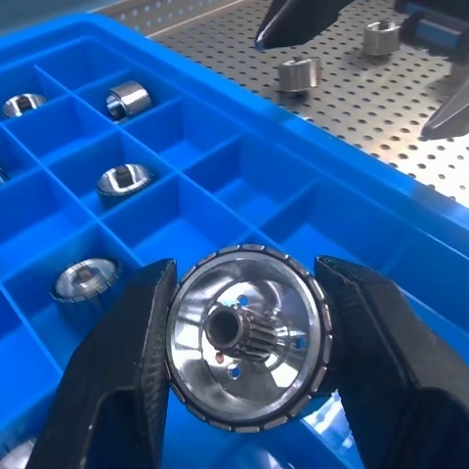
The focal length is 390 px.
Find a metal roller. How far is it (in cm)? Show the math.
Position in the image: (249, 337)
Edges: (233, 247), (266, 429)
Size in the image = √((266 − 233)² + (429 − 247)²) = 185 px
True size ≈ 4.1 cm
Distance from the camera = focal length × true size ÷ size in the image = 390 × 4.1 ÷ 185 = 8.6 cm
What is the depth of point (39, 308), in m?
0.190
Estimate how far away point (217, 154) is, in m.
0.222
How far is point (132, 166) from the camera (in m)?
0.226
